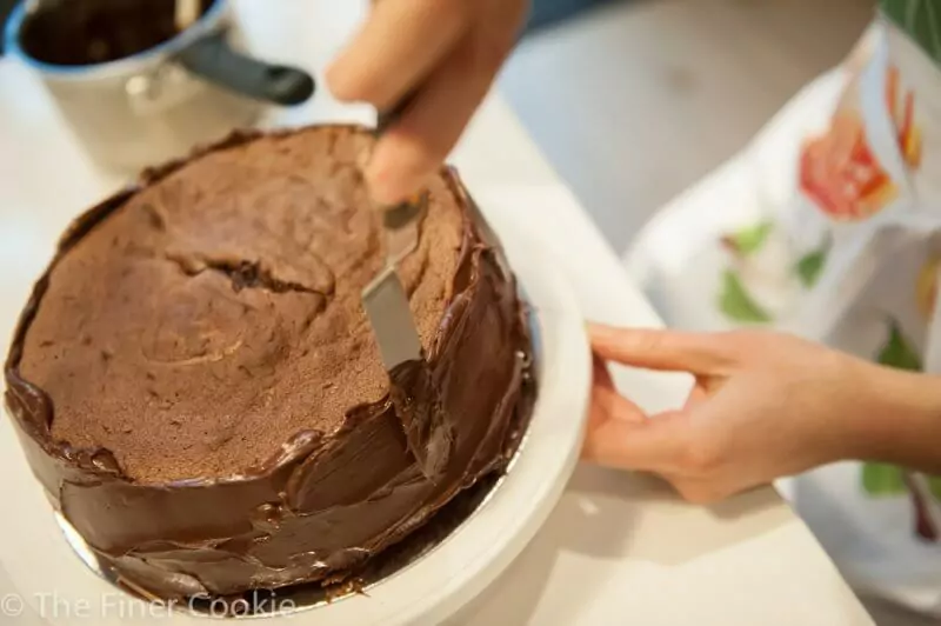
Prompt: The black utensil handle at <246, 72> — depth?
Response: 94.7 centimeters

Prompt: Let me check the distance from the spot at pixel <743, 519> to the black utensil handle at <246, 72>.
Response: 42.7 centimeters

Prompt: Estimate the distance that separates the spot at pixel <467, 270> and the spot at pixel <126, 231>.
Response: 20.7 centimeters

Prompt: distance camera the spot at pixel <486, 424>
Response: 76.4 centimeters

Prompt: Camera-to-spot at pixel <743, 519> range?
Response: 81.4 centimeters

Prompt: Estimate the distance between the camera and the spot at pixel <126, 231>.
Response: 82.2 centimeters

